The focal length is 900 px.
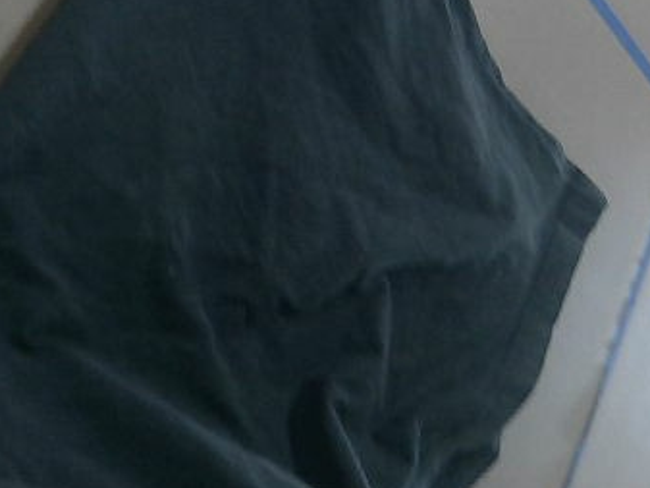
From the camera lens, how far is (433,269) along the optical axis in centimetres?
50.2

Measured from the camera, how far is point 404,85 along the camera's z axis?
18.39 inches

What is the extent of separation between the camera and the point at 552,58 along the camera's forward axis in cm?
56.2

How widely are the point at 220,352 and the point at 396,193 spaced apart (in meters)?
0.133

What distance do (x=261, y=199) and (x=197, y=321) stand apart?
0.064 meters

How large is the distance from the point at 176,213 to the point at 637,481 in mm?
493

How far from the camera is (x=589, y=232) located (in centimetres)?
60.0

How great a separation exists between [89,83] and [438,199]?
0.720ft

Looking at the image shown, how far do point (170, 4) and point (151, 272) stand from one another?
0.109m

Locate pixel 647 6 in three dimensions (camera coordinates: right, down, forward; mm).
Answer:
(221, -163, 630)

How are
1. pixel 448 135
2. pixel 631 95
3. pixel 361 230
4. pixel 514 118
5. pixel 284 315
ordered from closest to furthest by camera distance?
pixel 284 315
pixel 361 230
pixel 448 135
pixel 514 118
pixel 631 95

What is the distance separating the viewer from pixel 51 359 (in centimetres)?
33.8

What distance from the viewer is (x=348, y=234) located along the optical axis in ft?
1.493

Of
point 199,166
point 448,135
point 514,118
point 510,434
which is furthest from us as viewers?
point 510,434

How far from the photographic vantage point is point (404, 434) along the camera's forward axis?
50.1 centimetres

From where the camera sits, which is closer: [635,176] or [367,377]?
[367,377]

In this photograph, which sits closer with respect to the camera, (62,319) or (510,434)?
(62,319)

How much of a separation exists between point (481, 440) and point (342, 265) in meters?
0.170

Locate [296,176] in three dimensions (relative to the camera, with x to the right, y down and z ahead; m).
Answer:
(-0.014, -0.032, 0.426)

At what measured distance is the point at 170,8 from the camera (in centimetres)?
36.4

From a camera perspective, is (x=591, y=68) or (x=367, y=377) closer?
(x=367, y=377)

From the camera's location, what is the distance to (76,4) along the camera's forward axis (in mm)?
338

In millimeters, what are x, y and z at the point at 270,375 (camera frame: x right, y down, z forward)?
(-26, 63, 430)
